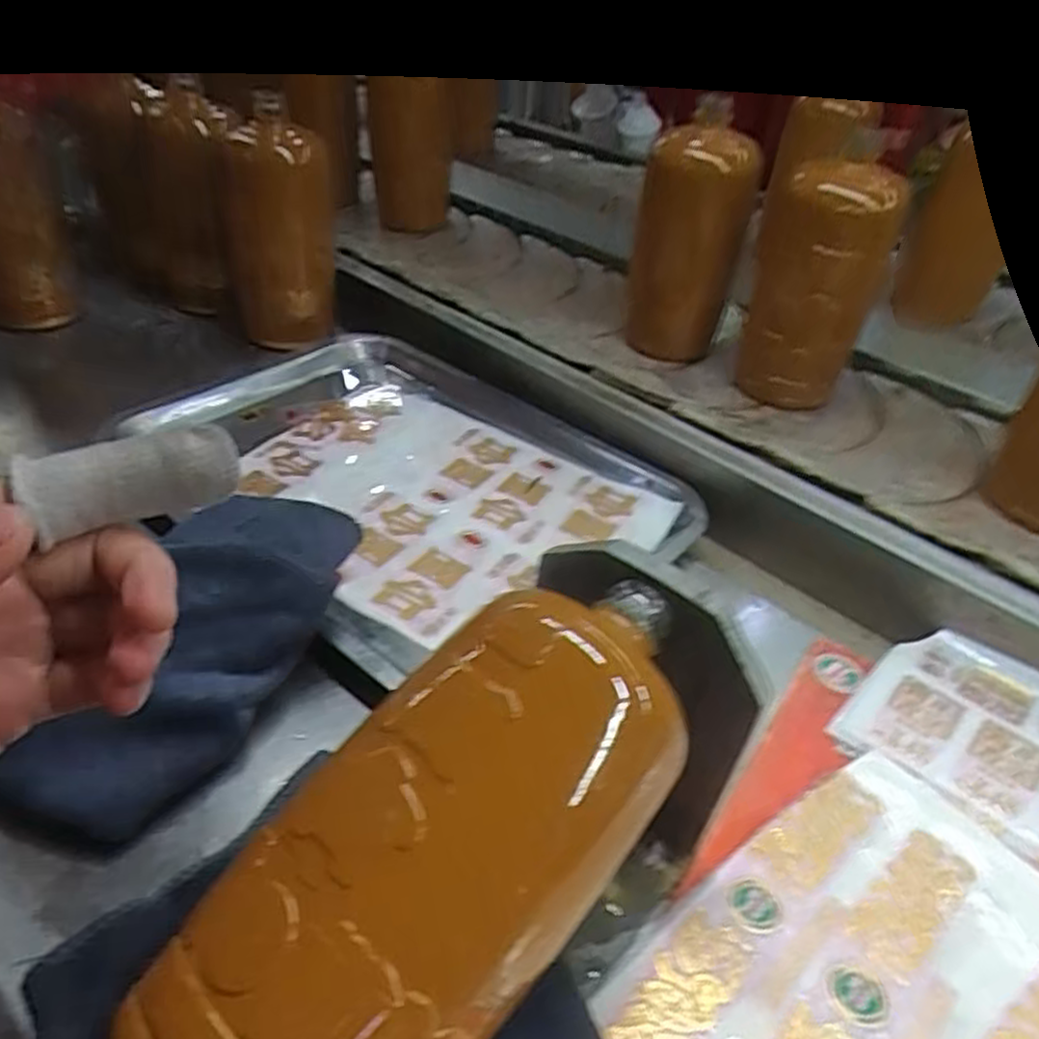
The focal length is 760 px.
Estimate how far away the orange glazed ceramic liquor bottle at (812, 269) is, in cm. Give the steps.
Edges: (851, 160), (769, 406)
Actual size ≈ 19.0 cm
Size in pixels = √((851 - 769)² + (406 - 160)²) = 259 px
Distance = focal length × actual size / size in pixels = 760 × 19.0 / 259 = 55.8 cm
